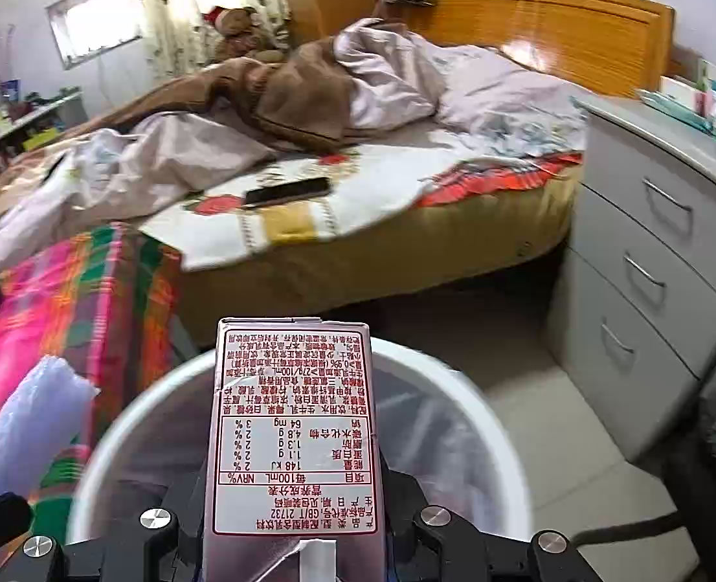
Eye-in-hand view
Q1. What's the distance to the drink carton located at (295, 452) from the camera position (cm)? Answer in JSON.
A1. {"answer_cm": 7.3}

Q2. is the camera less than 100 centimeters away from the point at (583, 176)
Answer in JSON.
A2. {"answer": true}

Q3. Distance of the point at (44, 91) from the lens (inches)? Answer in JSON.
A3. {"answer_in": 70.6}

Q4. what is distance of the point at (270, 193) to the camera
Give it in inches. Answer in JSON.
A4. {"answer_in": 27.2}

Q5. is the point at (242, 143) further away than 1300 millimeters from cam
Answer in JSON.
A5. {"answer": false}

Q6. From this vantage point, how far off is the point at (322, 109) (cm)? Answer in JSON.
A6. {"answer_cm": 82.4}

